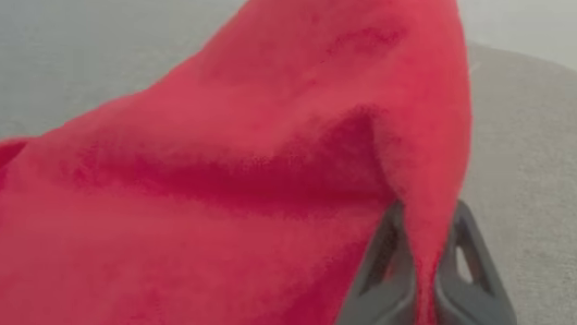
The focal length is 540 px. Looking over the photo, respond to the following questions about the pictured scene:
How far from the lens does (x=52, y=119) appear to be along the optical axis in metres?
0.23

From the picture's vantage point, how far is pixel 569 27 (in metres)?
0.53

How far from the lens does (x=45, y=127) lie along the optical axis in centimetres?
23.1

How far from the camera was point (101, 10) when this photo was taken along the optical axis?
0.942 feet

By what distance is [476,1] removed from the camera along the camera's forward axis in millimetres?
532

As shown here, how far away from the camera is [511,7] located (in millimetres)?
529

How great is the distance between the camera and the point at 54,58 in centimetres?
25.9

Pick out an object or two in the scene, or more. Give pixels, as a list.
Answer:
- red cloth (209, 259)
